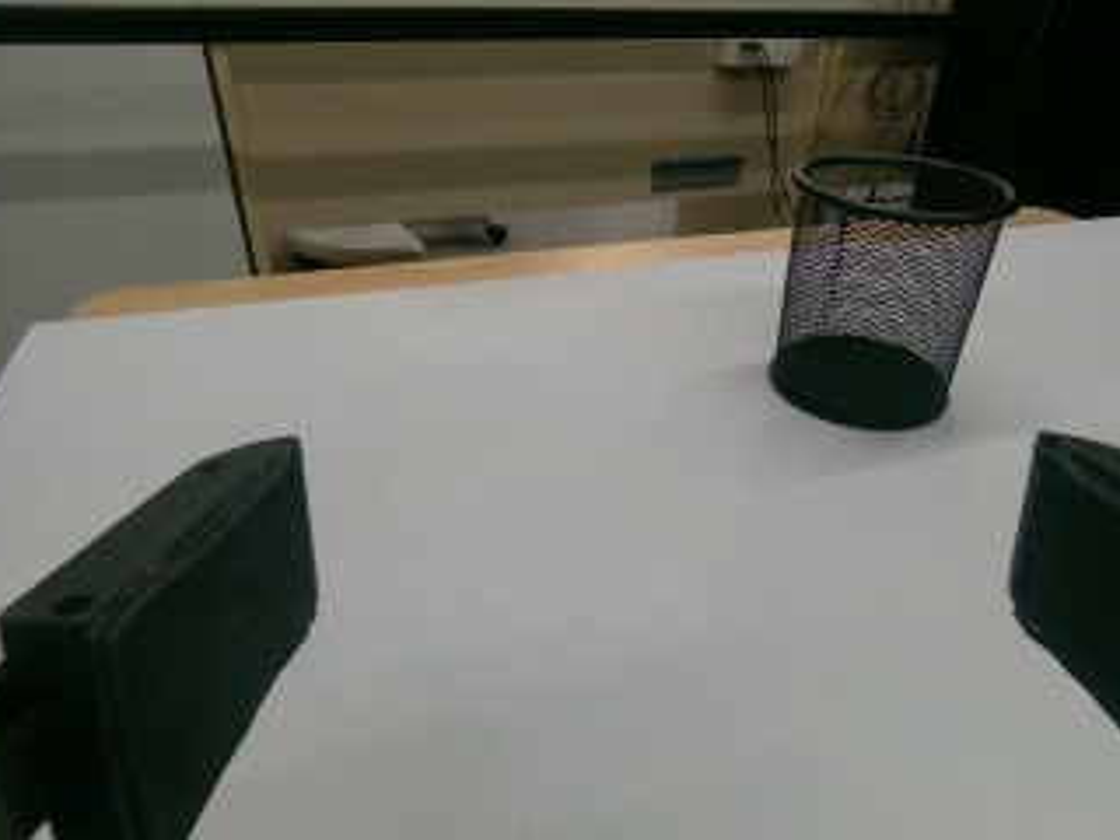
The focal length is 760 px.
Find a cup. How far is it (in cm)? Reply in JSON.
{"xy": [904, 215], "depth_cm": 28.2}
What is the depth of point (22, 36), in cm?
88.0
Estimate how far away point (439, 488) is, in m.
0.290
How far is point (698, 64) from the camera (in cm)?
147.4
